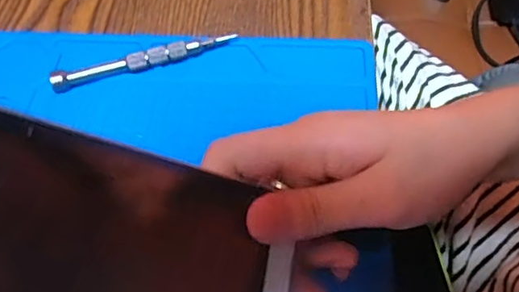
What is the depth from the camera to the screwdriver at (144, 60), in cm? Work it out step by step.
Opposite edges: (49, 84), (238, 35)
True size parallel to the image plane: about 10.9 cm
Size in pixels = sqrt((238 - 49)^2 + (84 - 35)^2) = 195 px
Focal length: about 560 px
Depth = focal length * true size / size in pixels = 560 * 10.9 / 195 = 31.3 cm
